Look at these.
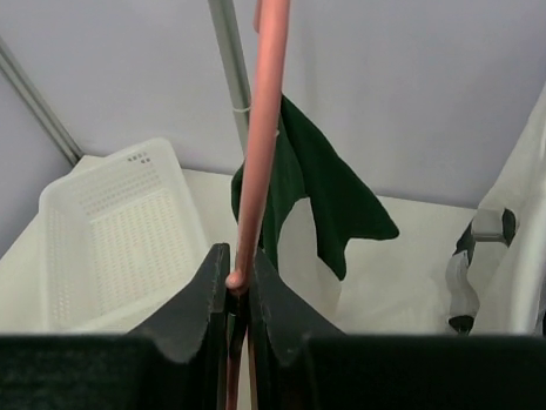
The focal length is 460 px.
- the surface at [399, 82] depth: 61 cm
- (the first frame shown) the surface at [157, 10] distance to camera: 65 cm
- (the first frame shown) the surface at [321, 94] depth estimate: 67 cm
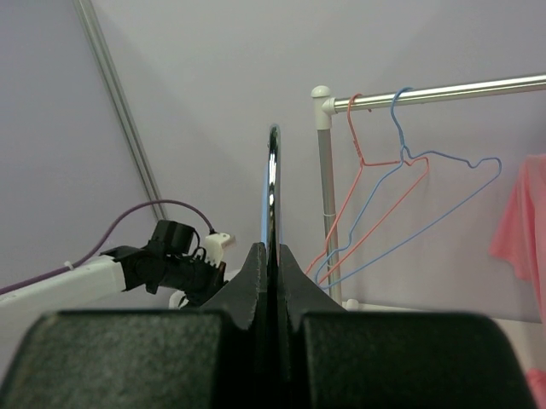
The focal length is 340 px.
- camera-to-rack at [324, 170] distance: 54 cm
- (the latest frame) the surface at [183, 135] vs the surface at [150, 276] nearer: the surface at [150, 276]
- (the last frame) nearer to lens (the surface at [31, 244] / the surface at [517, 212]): the surface at [517, 212]
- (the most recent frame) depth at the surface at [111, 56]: 89 cm
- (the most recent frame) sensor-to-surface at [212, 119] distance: 84 cm
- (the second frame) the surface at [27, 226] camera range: 74 cm
